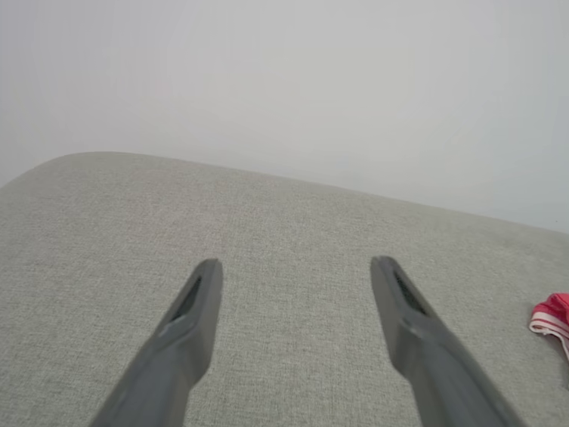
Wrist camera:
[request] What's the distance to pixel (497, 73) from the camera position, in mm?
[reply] 586 mm.
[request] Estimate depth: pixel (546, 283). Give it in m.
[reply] 0.363 m, roughly.
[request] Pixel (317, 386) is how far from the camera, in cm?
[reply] Somewhere near 23.2 cm.
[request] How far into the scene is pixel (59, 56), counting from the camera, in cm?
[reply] Its depth is about 59.2 cm.
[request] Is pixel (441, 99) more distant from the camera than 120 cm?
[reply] no
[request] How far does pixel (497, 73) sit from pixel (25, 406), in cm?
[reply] Around 70.3 cm, point to point.
